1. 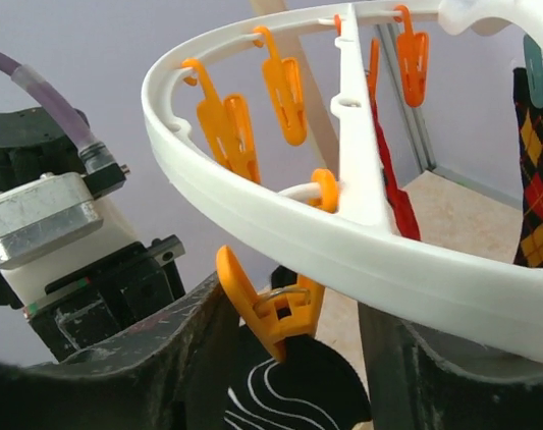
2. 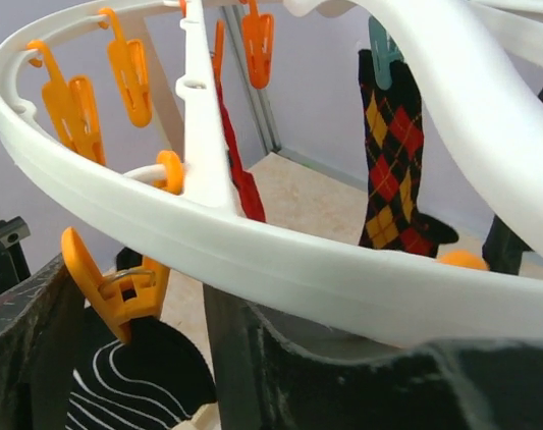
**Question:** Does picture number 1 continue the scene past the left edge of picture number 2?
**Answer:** yes

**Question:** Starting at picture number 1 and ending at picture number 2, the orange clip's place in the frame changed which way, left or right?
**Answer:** left

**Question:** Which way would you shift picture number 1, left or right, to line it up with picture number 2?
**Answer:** left

